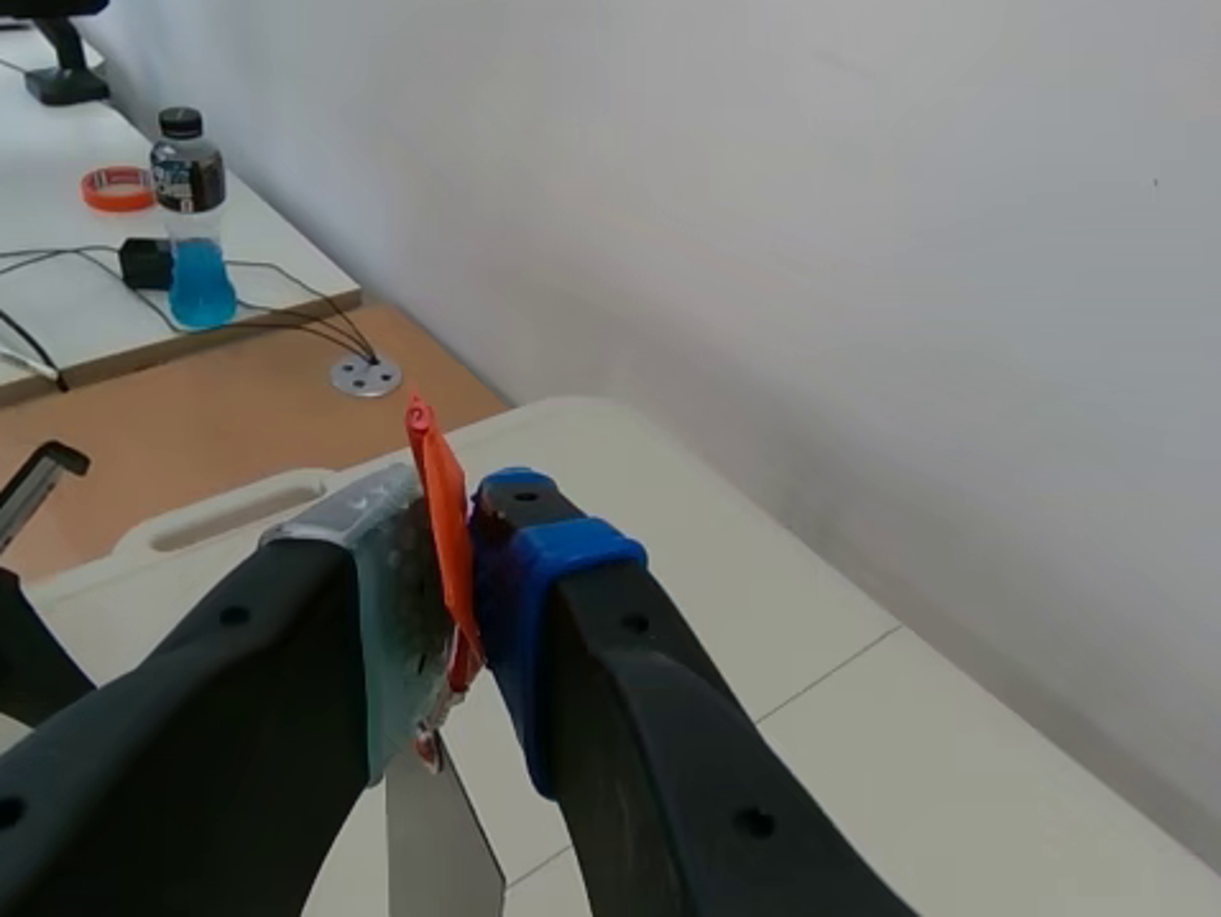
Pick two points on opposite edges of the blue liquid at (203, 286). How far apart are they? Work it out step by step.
Real span ≈ 9.1 cm
Edges: (203, 241), (203, 328)
Span in the image = 328 - 241 = 87 px
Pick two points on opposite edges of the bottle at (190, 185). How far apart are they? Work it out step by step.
Real span ≈ 22.8 cm
Edges: (180, 109), (209, 327)
Span in the image = sqrt((209 - 180)^2 + (327 - 109)^2) = 220 px
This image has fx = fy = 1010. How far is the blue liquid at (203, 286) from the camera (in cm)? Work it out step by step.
Distance from the camera = focal length * real span / span in the image = 1010 * 9.1 / 87 = 105.6 cm
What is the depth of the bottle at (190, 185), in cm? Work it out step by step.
Distance from the camera = focal length * real span / span in the image = 1010 * 22.8 / 220 = 104.7 cm
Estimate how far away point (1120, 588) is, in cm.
59.9
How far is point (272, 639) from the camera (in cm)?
8.7
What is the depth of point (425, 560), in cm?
12.0
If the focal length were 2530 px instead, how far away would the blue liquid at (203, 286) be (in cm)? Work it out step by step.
Distance from the camera = focal length * real span / span in the image = 2530 * 9.1 / 87 = 264.6 cm
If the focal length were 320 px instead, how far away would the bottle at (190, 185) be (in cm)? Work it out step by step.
Distance from the camera = focal length * real span / span in the image = 320 * 22.8 / 220 = 33.2 cm
